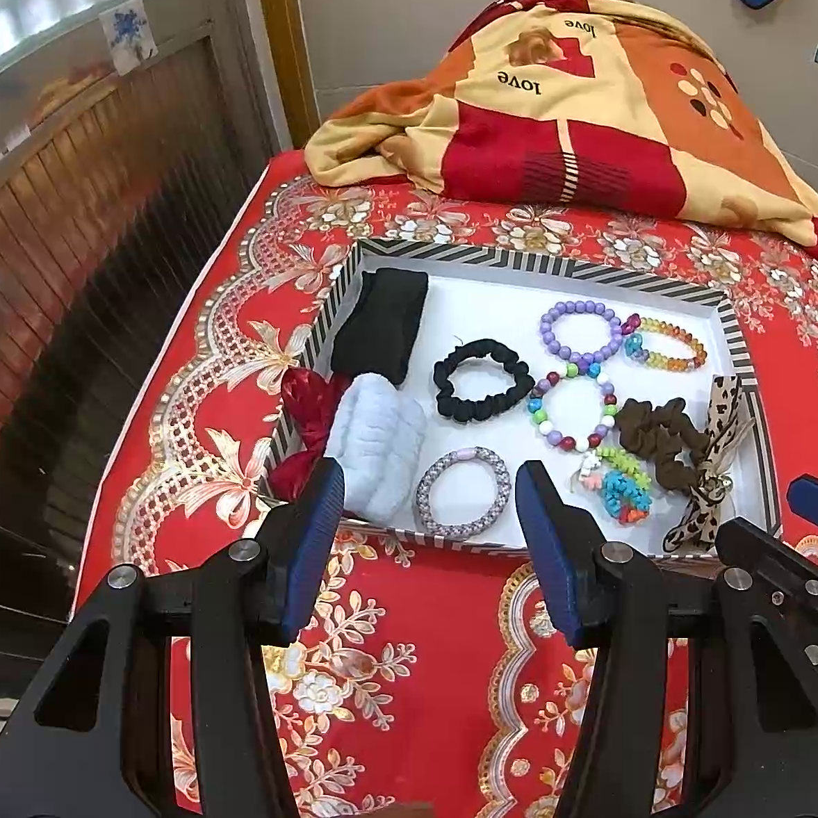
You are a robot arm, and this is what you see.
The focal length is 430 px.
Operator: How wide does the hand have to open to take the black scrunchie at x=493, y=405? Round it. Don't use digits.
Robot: Seven centimetres
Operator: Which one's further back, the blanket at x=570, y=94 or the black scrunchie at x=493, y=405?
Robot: The blanket
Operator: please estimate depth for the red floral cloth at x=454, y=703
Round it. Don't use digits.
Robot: Nineteen centimetres
